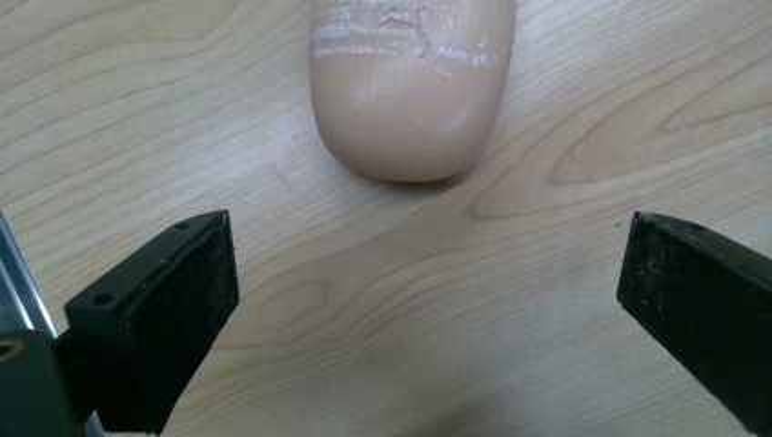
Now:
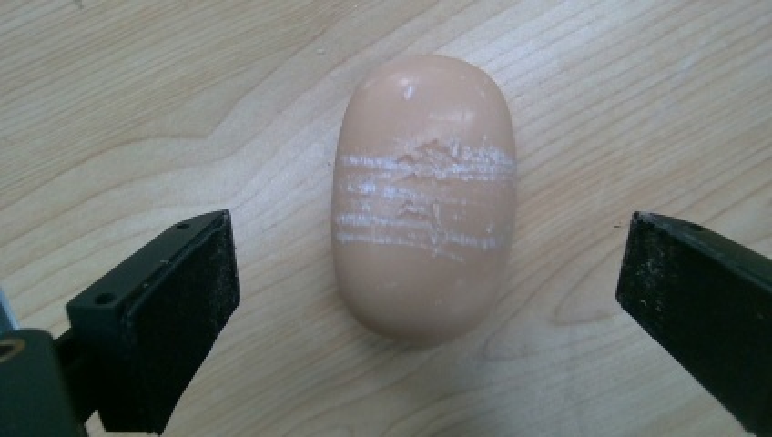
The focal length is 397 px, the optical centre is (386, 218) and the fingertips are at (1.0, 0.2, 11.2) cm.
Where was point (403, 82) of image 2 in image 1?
out of view
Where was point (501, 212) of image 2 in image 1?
[497, 26]
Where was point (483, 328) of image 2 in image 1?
[472, 184]
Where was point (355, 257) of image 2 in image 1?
[332, 72]
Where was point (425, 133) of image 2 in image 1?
out of view
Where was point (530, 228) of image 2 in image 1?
[530, 78]
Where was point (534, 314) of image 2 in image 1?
[530, 170]
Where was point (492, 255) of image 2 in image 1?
[484, 74]
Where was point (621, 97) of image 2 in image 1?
out of view
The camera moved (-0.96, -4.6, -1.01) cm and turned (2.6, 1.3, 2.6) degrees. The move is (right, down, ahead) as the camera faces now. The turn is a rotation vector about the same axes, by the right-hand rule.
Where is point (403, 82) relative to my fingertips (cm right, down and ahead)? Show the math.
In image 1: out of view, so can't triangulate
Depth ~ 12.3 cm
Right of the camera = (x - centre x) * depth / focal length = (403 - 386) * 12.3 / 397 = 0.5 cm
Down from the camera = (y - centre y) * depth / focal length = (82 - 218) * 12.3 / 397 = -4.2 cm
From the fingertips = (right, down, depth) - fingertips = (0.5, -4.2, 12.3) - (1.0, 0.2, 11.2) = (-0.5, -4.4, 1.1) cm
Between the fingers? no
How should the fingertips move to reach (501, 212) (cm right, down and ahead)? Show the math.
In image 1: (497, 26)
Lens distortion: small
With the camera's turn undone = (497, 26) rotated by (-2.6, -1.3, -2.6) degrees = (477, 44)
Shift in y = 44 - 212 = -168 px
Pixels from centre = 44 - 218 = -174 px
Depth = (focal length * move down - pixels from centre * move ahead) / shift = (397 * (-4.6) - (-174) * (-1.01)) / (-168) = (-1826.2 - 175.74) / (-168) = -2001.94 / (-168) = 11.9 cm
Right of the camera = (x - centre x) * depth / focal length = (501 - 386) * 11.9 / 397 = 3.4 cm
Down from the camera = (y - centre y) * depth / focal length = (212 - 218) * 11.9 / 397 = -0.2 cm
From the fingertips = (right, down, depth) - fingertips = (3.4, -0.2, 11.9) - (1.0, 0.2, 11.2) = (2.4, -0.4, 0.7) cm
Between the fingers? maybe
